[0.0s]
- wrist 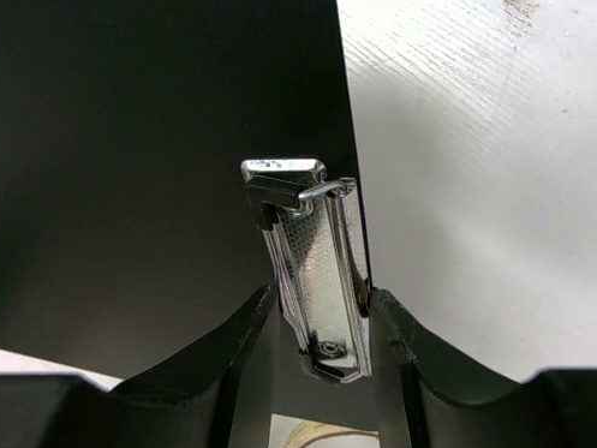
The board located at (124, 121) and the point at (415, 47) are 148 millimeters apart.
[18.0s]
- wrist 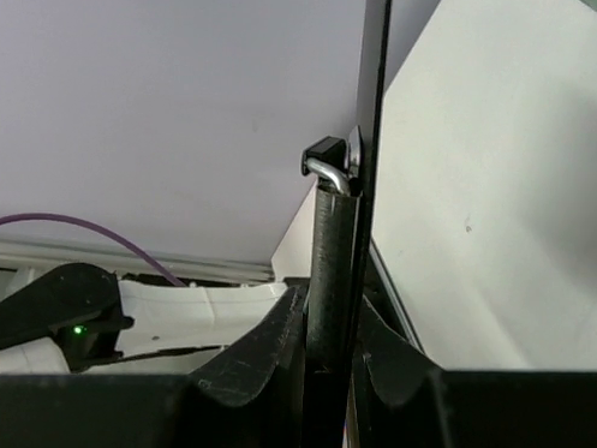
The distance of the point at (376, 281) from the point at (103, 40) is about 474 millimeters.
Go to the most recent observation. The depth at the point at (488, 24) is 547 millimeters.
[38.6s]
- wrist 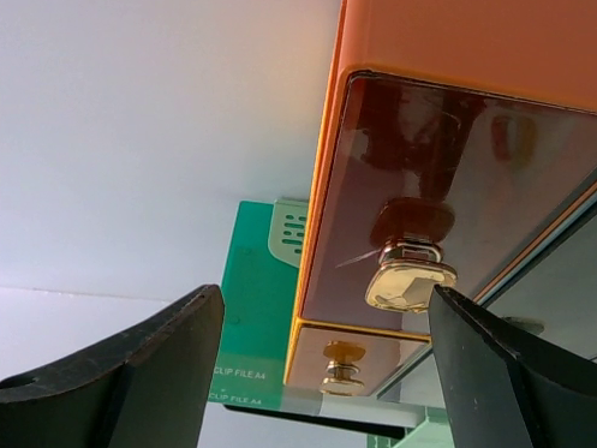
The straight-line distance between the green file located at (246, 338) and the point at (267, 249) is 112 millimeters.
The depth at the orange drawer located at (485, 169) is 119 millimeters.
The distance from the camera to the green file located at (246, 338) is 507 millimeters.
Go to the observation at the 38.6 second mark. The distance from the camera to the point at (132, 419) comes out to 85 millimeters.
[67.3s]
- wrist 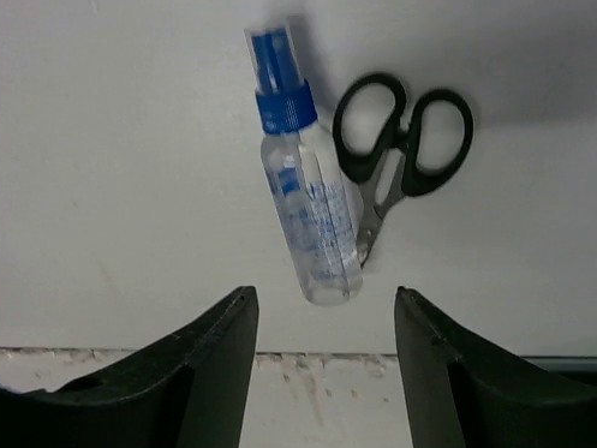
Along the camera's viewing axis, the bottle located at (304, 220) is 212 millimeters out.
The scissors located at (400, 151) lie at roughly 206 millimeters from the camera.
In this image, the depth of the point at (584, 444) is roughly 42 millimeters.
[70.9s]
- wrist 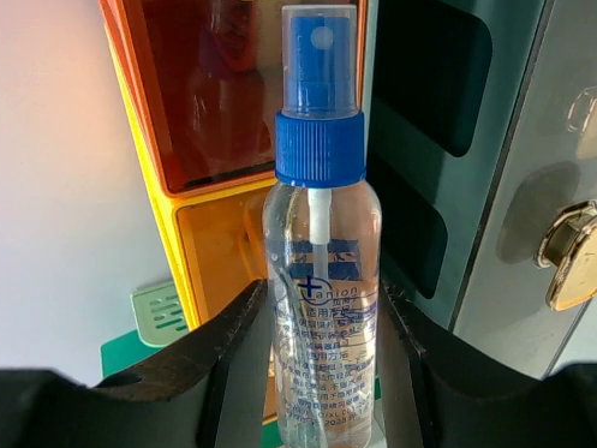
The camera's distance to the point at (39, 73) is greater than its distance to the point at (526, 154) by 115 millimeters.
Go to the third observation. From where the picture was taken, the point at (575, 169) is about 114 millimeters away.
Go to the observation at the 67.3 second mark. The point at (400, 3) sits 172 millimeters from the camera.
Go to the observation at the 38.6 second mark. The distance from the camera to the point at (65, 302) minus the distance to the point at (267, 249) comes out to 428 millimeters.
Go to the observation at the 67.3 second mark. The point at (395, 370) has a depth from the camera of 292 millimeters.
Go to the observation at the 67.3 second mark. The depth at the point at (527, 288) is 234 millimeters.
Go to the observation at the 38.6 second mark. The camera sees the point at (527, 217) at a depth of 134 millimeters.
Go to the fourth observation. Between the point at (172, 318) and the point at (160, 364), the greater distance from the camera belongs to the point at (172, 318).
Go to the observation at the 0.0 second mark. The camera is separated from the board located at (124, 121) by 166 millimeters.
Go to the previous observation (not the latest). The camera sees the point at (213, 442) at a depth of 97 millimeters.
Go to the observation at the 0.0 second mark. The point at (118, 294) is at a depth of 220 millimeters.
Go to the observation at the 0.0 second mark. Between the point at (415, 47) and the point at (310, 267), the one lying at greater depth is the point at (415, 47).
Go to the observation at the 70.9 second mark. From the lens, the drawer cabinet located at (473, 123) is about 229 millimeters away.
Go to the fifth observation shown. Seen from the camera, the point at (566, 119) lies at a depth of 220 millimeters.
